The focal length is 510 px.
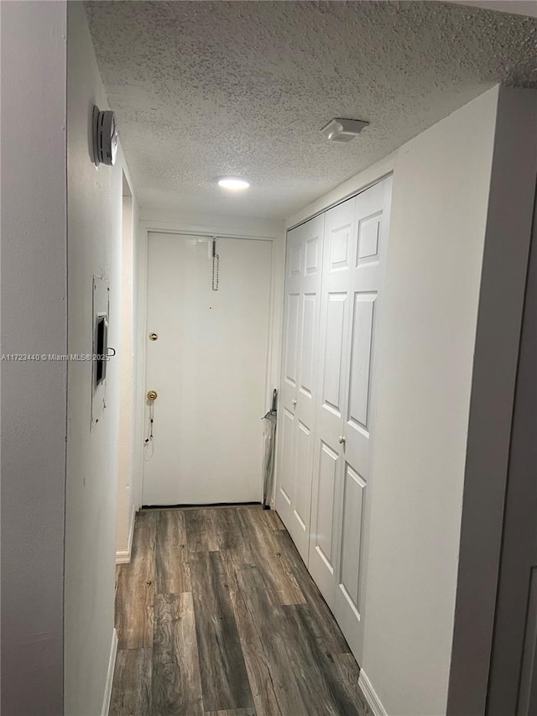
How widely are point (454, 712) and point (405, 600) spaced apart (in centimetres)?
32

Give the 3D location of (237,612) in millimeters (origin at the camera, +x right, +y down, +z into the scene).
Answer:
(-154, 1245, 2479)

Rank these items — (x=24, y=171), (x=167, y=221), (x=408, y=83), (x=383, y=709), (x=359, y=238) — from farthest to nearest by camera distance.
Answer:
(x=167, y=221) > (x=359, y=238) > (x=383, y=709) > (x=408, y=83) > (x=24, y=171)

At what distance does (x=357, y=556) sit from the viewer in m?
2.19

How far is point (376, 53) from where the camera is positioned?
113 cm

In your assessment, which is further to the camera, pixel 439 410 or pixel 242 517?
pixel 242 517

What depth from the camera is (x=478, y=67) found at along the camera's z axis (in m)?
1.19

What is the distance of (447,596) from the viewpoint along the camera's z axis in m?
1.45

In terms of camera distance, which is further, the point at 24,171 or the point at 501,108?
the point at 501,108

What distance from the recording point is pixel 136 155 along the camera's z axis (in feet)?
6.73

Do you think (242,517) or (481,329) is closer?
(481,329)

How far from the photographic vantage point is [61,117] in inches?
36.7

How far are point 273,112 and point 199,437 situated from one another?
101 inches

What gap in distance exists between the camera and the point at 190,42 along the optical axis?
1.11 m

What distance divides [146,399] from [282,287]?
123 cm

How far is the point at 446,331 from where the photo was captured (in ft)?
4.87

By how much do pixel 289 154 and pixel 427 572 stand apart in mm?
1556

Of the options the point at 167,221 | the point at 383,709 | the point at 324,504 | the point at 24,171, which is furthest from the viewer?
the point at 167,221

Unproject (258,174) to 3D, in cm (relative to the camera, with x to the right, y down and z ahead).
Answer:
(-5, -83, 228)

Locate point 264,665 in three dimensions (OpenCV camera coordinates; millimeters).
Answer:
(-16, 1289, 2125)

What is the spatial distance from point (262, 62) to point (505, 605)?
159 cm

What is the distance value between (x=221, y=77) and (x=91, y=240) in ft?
1.73

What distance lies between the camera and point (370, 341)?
6.93ft
